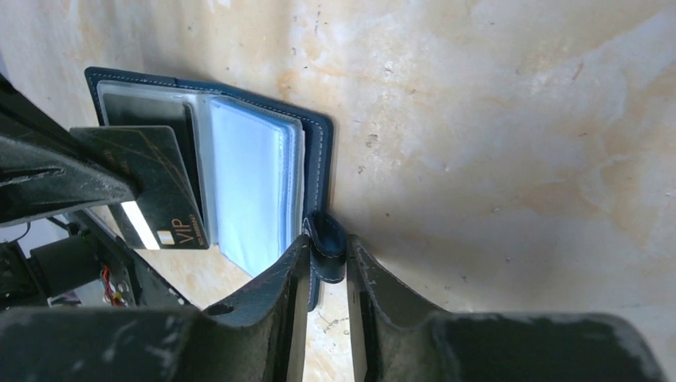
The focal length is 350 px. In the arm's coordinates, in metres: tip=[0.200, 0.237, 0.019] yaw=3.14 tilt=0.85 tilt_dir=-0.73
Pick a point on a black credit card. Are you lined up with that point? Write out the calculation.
Black credit card: pixel (160, 223)
Where the gripper would land if lowered straight down: (328, 240)
Error right in the image ≈ -0.117 m
Error up in the image ≈ -0.020 m (measured in the arm's xy plane; from this camera angle, the point appears above the landing spot)
Image right, in the arm's axes = (cos(yaw), sin(yaw)) = (cos(3.14), sin(3.14)) = (-1.000, 0.002)
Image up, in the arm's axes = (-sin(yaw), cos(yaw)) = (-0.002, -1.000)
Move = error right × image right + error up × image up = -0.117 × (-1.000, 0.002) + (-0.020) × (-0.002, -1.000) = (0.117, 0.020) m
Target = tip + move = (0.200, 0.237) + (0.117, 0.020) = (0.317, 0.257) m
Distance to move = √(0.117² + 0.020²) = 0.119 m
Lined up (within 0.02 m)? 0.119 ≥ 0.02, so no
